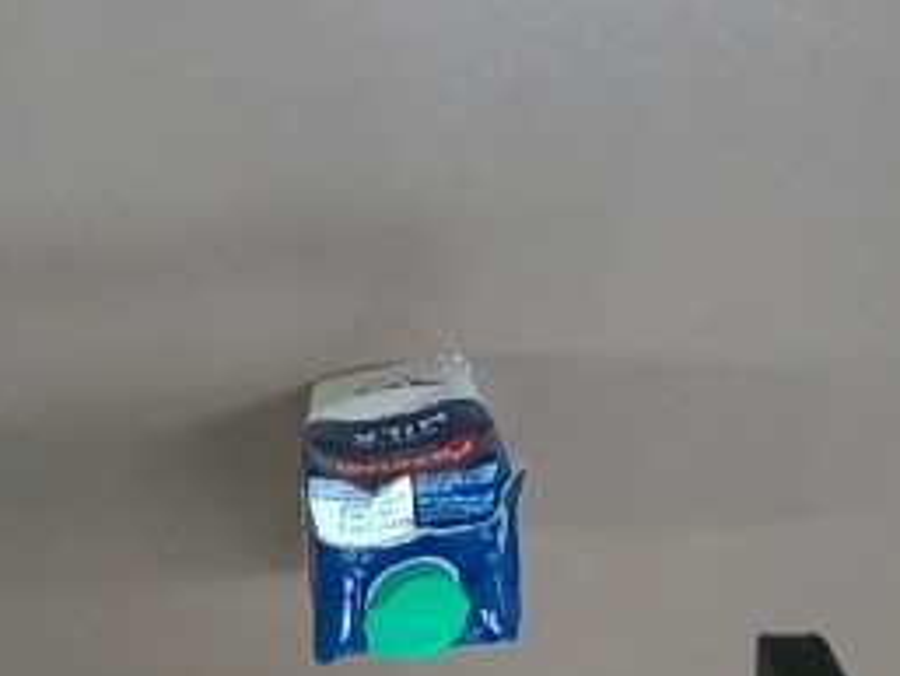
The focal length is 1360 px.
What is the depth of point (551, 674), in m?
0.653
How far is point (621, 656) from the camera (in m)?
0.653
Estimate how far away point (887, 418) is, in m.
0.647
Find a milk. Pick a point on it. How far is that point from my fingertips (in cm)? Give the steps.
Where the fingertips would meet: at (357, 660), depth ≈ 16.4 cm
Milk: at (414, 555), depth ≈ 43.8 cm
Ahead = object depth − fingertip depth = 43.8 − 16.4 = 27.4 cm
Right of the fingertips ≈ 0.1 cm
Down from the fingertips ≈ 6.6 cm
Straight-line distance = √(ahead² + right² + down²) = √(27.4² + 0.1² + 6.6²) = 28.2 cm
